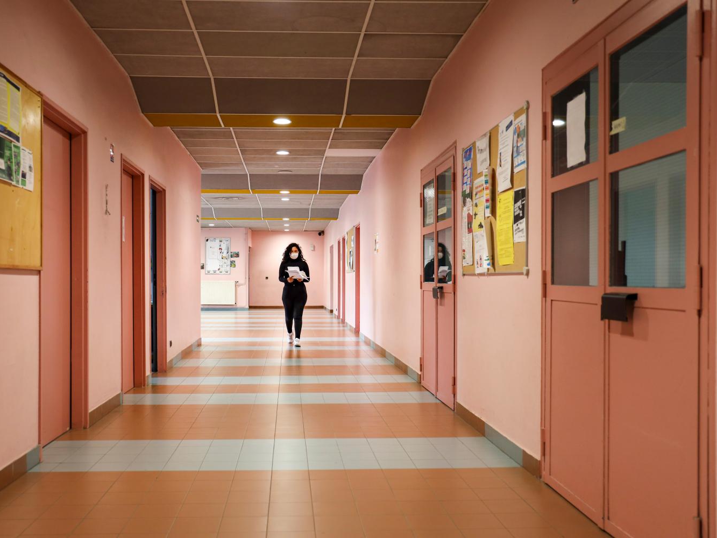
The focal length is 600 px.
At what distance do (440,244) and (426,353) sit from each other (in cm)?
121

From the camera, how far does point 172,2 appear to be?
13.3 ft

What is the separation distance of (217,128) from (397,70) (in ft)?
9.16

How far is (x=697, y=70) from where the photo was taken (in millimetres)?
2064

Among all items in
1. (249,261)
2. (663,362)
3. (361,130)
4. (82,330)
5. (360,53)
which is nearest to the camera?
(663,362)

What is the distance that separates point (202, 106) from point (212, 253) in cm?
1652

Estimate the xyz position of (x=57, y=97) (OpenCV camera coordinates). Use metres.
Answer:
(-1.94, -1.11, 3.85)

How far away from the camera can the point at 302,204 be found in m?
14.8

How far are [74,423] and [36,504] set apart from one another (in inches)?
60.8

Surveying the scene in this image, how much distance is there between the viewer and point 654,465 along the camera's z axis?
2.31 meters

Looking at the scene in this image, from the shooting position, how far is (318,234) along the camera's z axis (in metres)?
23.5

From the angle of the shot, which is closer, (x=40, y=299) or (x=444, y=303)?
(x=40, y=299)

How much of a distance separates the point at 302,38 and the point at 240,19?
21.8 inches

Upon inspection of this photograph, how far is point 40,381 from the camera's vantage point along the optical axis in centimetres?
356

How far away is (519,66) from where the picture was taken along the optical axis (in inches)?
145

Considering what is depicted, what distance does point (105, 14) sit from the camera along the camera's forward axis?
422 centimetres

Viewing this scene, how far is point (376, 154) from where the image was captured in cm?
918

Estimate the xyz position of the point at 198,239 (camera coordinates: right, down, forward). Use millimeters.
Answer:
(-2577, -480, 9634)

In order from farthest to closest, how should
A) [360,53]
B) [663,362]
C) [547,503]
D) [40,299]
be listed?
[360,53] → [40,299] → [547,503] → [663,362]

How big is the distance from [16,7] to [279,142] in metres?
4.98

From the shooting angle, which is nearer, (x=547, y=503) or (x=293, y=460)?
(x=547, y=503)

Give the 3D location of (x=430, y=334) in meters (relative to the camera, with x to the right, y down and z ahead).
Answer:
(0.70, 0.64, 5.93)

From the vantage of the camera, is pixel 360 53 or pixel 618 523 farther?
pixel 360 53
